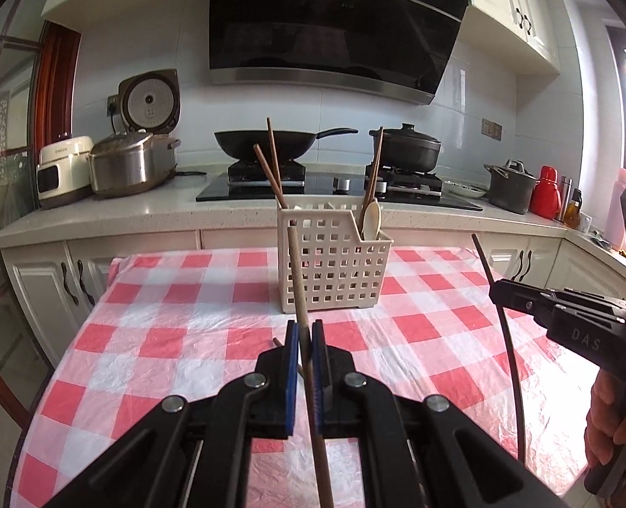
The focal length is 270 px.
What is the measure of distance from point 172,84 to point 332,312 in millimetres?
933

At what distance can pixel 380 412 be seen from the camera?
0.063 m

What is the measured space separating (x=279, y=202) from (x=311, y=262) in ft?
0.285

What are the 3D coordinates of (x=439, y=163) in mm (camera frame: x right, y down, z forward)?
(628, -453, 1168)

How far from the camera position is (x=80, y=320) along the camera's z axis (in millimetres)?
535

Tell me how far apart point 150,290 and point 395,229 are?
0.516m

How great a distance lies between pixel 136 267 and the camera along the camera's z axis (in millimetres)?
441

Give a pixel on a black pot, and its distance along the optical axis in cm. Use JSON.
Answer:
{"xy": [410, 146], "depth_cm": 72.2}

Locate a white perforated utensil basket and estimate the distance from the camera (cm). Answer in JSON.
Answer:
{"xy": [333, 273], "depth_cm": 34.4}

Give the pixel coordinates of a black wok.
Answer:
[264, 142]

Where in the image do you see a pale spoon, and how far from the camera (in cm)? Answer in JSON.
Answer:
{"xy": [370, 219], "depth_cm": 37.8}

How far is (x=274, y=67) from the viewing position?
77.8 cm

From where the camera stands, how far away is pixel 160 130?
2.661 feet

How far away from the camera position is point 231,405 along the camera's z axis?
2.51 inches

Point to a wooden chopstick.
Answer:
(298, 273)

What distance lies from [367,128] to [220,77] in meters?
0.634

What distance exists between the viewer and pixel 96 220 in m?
0.435

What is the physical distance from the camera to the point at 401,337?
0.323 metres

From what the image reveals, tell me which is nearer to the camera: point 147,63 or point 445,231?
point 445,231

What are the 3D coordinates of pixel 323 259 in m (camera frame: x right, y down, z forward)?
(0.014, 0.006, 0.331)

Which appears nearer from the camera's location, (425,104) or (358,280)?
(358,280)
